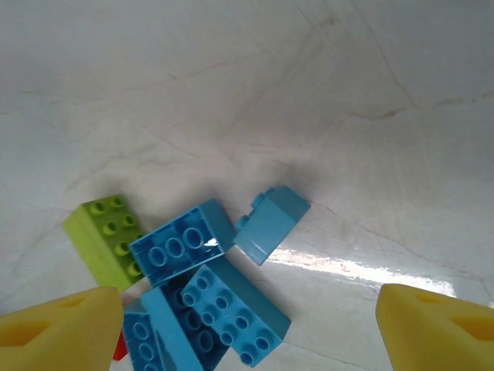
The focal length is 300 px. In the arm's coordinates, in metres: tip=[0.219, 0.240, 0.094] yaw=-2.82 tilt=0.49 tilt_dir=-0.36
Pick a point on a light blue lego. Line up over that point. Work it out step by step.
Light blue lego: at (199, 236)
Spot straight below the gripper: (306, 225)
Error right in the image ≈ -0.062 m
Error up in the image ≈ -0.009 m
Image right, in the arm's axes = (cos(yaw), sin(yaw)) = (cos(-2.82), sin(-2.82)) = (-0.949, -0.316)
Image up, in the arm's axes = (-sin(yaw), cos(yaw)) = (0.316, -0.949)
Move = error right · image right + error up · image up = -0.062 · (-0.949, -0.316) + (-0.009) · (0.316, -0.949) = (0.056, 0.028) m
Goal = tip + move = (0.219, 0.240) + (0.056, 0.028) = (0.275, 0.268) m
Distance to move = √(0.056² + 0.028²) = 0.063 m
Lined up before moving (within 0.02 m)? 0.063 ≥ 0.02, so no
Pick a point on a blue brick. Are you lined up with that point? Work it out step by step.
Blue brick: at (248, 322)
Spot straight below the gripper: (306, 225)
Error right in the image ≈ -0.028 m
Error up in the image ≈ -0.054 m
Image right, in the arm's axes = (cos(yaw), sin(yaw)) = (cos(-2.82), sin(-2.82)) = (-0.949, -0.316)
Image up, in the arm's axes = (-sin(yaw), cos(yaw)) = (0.316, -0.949)
Move = error right · image right + error up · image up = -0.028 · (-0.949, -0.316) + (-0.054) · (0.316, -0.949) = (0.010, 0.060) m
Goal = tip + move = (0.219, 0.240) + (0.010, 0.060) = (0.229, 0.300) m
Distance to move = √(0.010² + 0.060²) = 0.061 m
Lined up (within 0.02 m)? 0.061 ≥ 0.02, so no
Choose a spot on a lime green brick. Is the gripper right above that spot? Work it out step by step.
Lime green brick: at (102, 228)
Spot straight below the gripper: (306, 225)
Error right in the image ≈ -0.130 m
Error up in the image ≈ -0.008 m
Image right, in the arm's axes = (cos(yaw), sin(yaw)) = (cos(-2.82), sin(-2.82)) = (-0.949, -0.316)
Image up, in the arm's axes = (-sin(yaw), cos(yaw)) = (0.316, -0.949)
Move = error right · image right + error up · image up = -0.130 · (-0.949, -0.316) + (-0.008) · (0.316, -0.949) = (0.121, 0.049) m
Goal = tip + move = (0.219, 0.240) + (0.121, 0.049) = (0.340, 0.289) m
Distance to move = √(0.121² + 0.049²) = 0.131 m
Lined up (within 0.02 m)? 0.131 ≥ 0.02, so no
